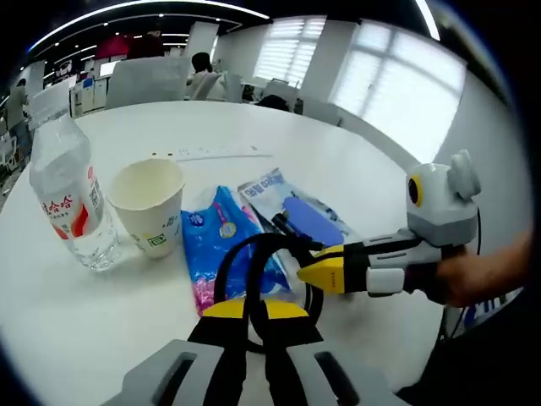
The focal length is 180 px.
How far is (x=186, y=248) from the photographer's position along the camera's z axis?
7.22 inches

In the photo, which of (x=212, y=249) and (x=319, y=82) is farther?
(x=319, y=82)

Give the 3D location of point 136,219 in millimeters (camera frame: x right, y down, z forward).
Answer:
(-104, 4, 122)

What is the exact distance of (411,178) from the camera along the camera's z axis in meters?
0.12

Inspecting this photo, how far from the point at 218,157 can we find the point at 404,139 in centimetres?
220.6

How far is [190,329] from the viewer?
13.8cm

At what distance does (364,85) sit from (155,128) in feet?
8.32

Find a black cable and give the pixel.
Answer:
(264, 241)

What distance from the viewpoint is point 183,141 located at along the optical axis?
1.230 feet

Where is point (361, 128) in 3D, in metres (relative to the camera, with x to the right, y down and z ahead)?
(1.288, -1.119, 1.882)

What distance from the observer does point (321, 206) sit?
0.31 meters

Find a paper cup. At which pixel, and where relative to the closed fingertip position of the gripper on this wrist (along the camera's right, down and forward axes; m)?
(150, 207), offset (-0.083, -0.056, -0.006)

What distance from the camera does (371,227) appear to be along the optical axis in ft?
1.06

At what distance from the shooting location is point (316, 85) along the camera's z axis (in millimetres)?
2229

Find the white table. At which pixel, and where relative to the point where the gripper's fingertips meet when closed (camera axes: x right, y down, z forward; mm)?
(355, 169), offset (310, -201, 399)

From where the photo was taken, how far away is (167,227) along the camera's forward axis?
15.1 centimetres

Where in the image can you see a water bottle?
(68, 199)

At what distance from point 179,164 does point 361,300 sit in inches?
15.04

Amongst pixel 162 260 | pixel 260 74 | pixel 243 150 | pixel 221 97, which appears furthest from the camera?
pixel 260 74

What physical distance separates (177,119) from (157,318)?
56.1cm

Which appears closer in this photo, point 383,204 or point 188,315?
point 188,315

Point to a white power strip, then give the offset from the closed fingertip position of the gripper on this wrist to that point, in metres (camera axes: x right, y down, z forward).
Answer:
[215, 154], offset (-0.099, -0.180, 0.236)

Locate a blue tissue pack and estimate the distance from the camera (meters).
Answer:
(211, 241), 0.191 meters
